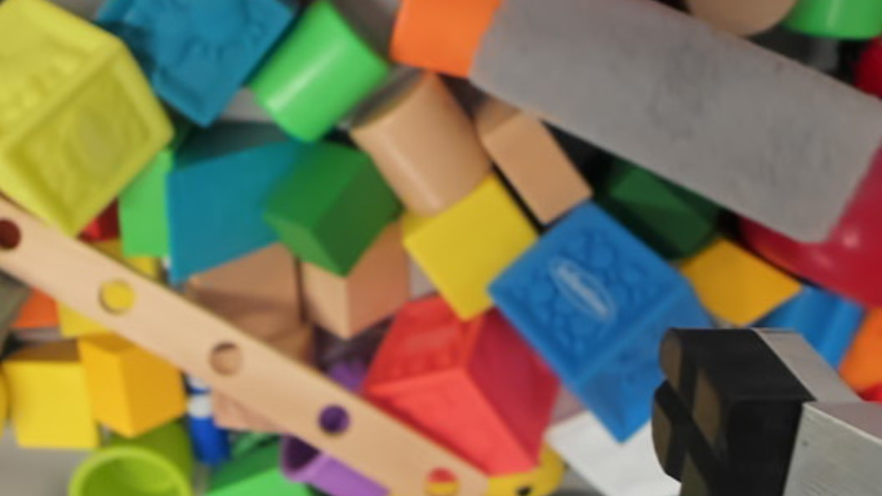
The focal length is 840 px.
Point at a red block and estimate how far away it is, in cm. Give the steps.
Pixel: (468, 383)
Opposite edges: (390, 329), (546, 426)
Apparent size = √((546 − 390)² + (426 − 329)²) = 184 px
True size ≈ 7.5 cm
Depth = focal length × true size / apparent size = 840 × 7.5 / 184 = 34.2 cm
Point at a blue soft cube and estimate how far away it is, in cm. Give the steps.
Pixel: (590, 294)
Opposite edges: (553, 367), (666, 264)
Apparent size = √((666 − 553)² + (367 − 264)²) = 153 px
True size ≈ 5.3 cm
Depth = focal length × true size / apparent size = 840 × 5.3 / 153 = 29.1 cm
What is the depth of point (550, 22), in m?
0.293
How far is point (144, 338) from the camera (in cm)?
33.7
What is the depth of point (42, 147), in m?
0.277
